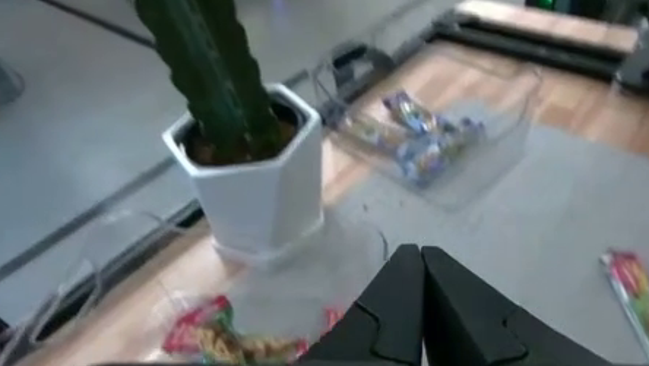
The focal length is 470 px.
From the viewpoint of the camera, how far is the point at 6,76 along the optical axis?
3.178 m

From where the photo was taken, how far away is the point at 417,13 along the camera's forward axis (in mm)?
3145

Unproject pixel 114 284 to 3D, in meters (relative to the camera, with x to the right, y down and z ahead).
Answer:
(-0.222, 0.109, 0.534)

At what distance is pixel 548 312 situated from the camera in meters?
0.415

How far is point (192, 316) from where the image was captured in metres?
0.439

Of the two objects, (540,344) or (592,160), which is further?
(592,160)

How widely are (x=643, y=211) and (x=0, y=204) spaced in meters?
2.642

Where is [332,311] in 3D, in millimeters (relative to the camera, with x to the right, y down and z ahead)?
(9, 119, 443)

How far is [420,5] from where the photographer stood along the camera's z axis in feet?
10.629

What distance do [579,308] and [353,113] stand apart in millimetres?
398

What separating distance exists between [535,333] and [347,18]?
3392 mm

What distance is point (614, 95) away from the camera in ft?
2.126

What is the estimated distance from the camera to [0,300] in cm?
194.5

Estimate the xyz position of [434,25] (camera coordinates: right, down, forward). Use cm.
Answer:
(20.3, -28.9, 85.3)

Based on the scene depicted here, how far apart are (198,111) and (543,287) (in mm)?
359

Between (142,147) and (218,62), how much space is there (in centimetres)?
231.4

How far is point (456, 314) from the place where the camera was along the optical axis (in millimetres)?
71

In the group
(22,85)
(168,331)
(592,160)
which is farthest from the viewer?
(22,85)

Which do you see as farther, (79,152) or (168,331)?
(79,152)

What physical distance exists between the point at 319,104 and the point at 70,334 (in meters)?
0.425

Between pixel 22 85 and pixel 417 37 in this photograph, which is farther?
pixel 22 85

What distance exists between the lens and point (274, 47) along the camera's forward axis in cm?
305.3

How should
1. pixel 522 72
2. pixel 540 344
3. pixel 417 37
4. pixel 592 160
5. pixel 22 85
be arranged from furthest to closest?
1. pixel 22 85
2. pixel 417 37
3. pixel 522 72
4. pixel 592 160
5. pixel 540 344
